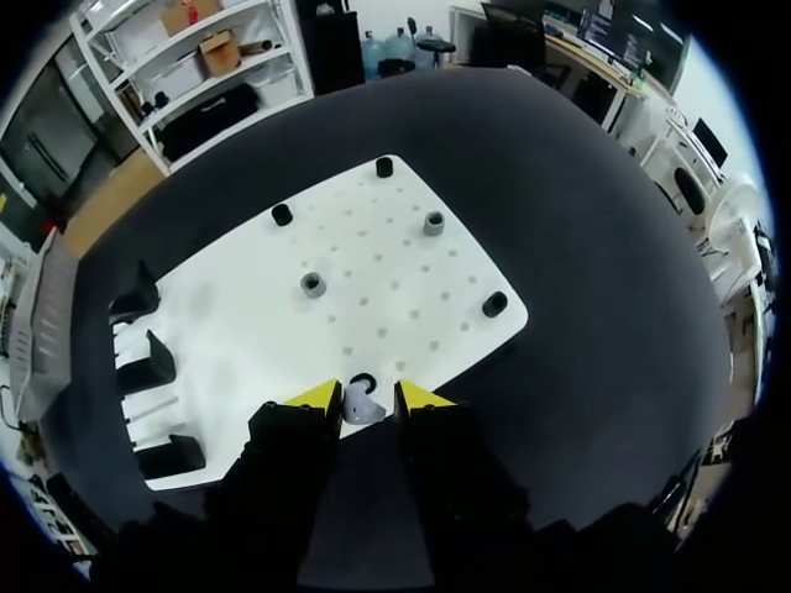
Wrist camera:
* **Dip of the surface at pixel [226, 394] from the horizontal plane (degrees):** 1 deg
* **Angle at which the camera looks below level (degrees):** 69 deg
